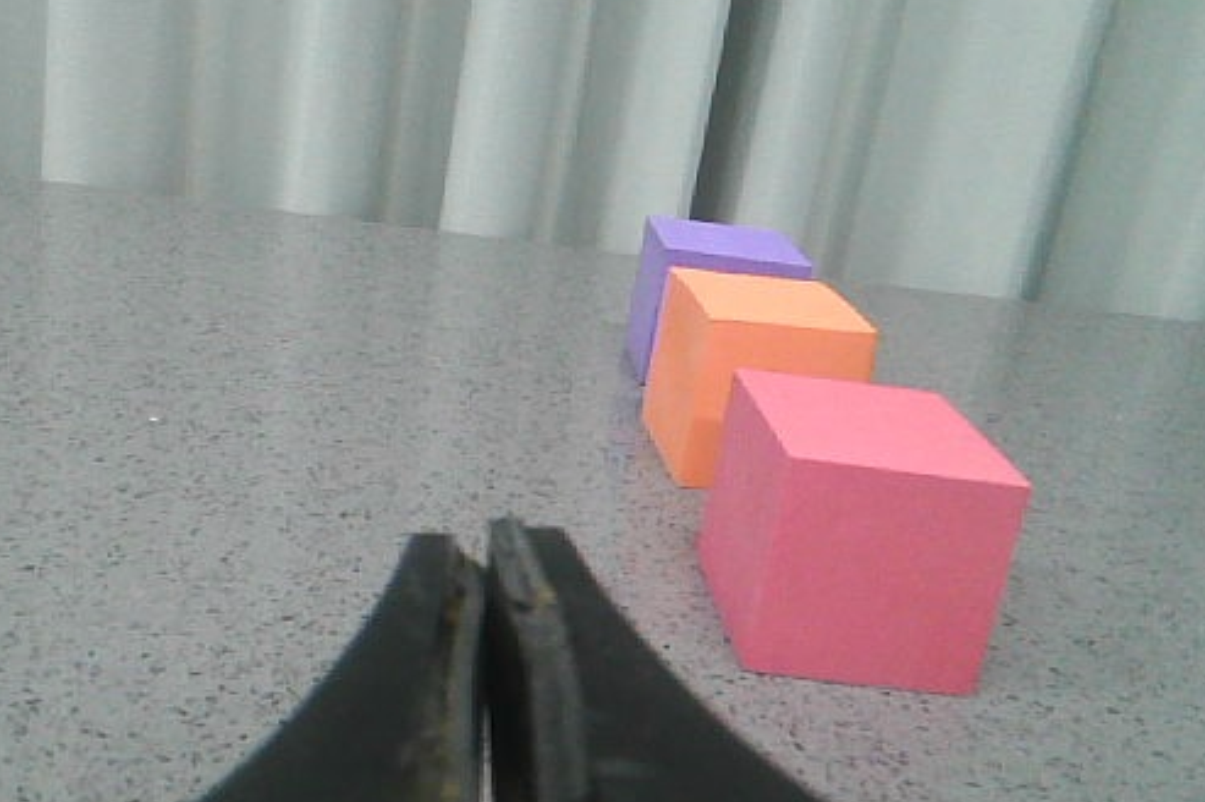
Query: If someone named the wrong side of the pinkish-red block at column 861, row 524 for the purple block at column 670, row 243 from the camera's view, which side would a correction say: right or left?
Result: left
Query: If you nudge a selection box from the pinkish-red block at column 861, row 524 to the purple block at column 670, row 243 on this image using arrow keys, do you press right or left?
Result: left
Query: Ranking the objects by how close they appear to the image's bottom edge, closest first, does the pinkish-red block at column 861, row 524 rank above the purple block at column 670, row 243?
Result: yes
